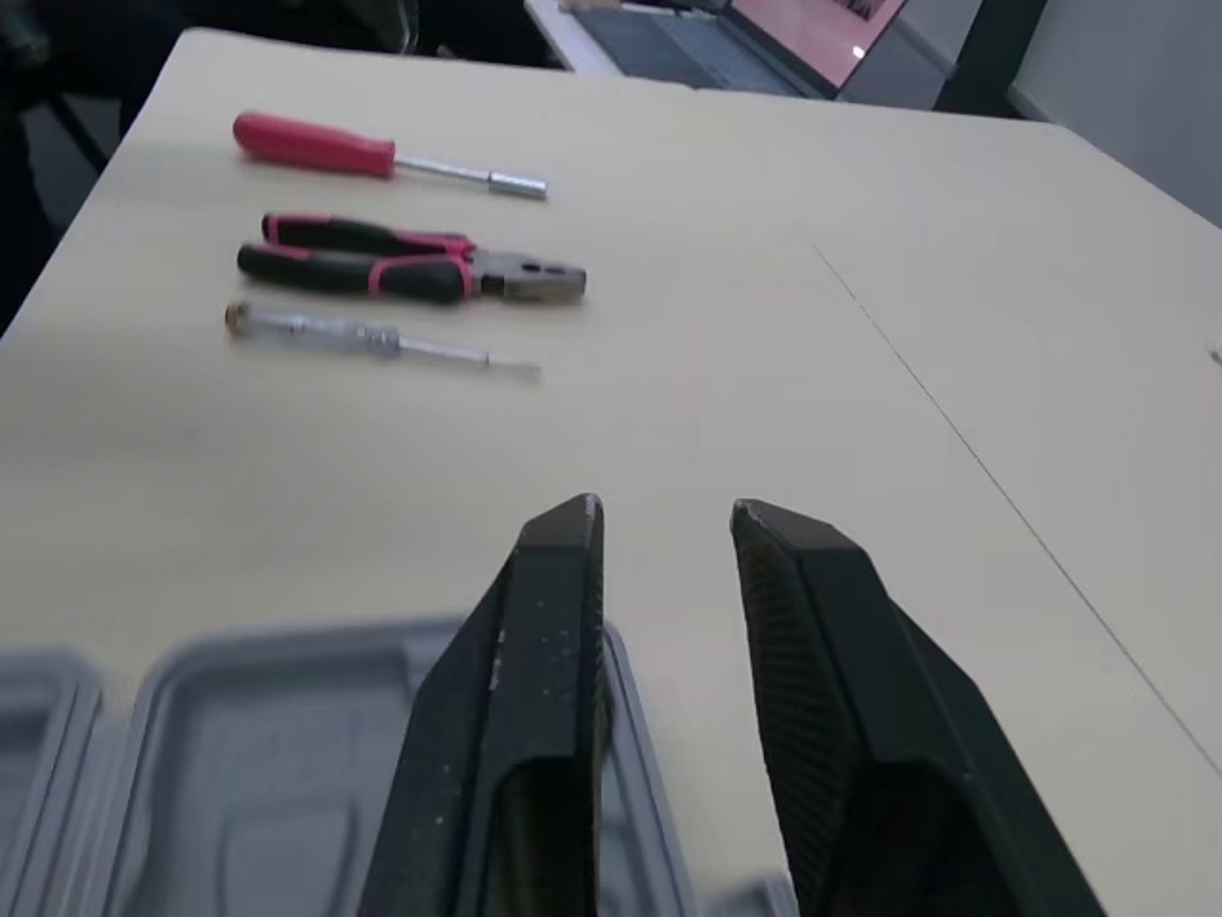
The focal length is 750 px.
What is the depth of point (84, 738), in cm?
16.1
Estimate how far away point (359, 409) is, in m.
0.279
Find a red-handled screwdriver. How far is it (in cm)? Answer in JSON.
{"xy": [273, 138], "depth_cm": 40.4}
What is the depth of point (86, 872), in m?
0.147
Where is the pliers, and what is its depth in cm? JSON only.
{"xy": [312, 253], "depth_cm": 32.9}
